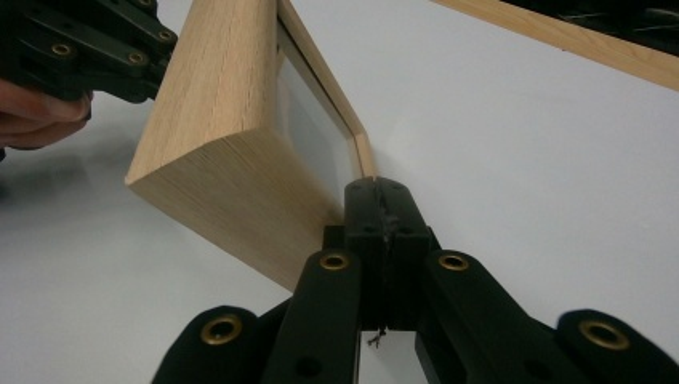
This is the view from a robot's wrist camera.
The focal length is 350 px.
more distant of the surface at [447, 205] / the surface at [362, 61] = surface at [362, 61]
the surface at [79, 252] distance to camera (cm) = 19.2
relative depth the surface at [418, 202] wrt the surface at [261, 37] (cm) = 11.5
sensor-to-surface at [598, 42] distance (cm) = 34.2
the surface at [79, 31] depth from viewpoint (cm) = 13.0
Euclidean distance the surface at [447, 205] to the surface at [598, 42] (cm) = 28.8
